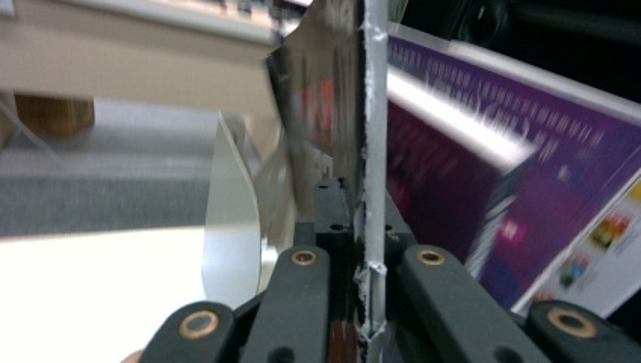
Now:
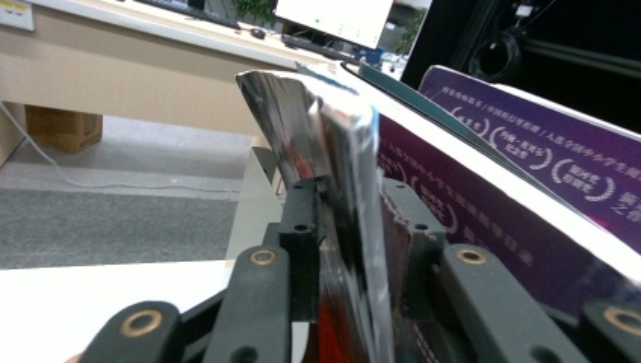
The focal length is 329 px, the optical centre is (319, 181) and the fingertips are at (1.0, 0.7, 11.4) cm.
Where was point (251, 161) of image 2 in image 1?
[220, 133]
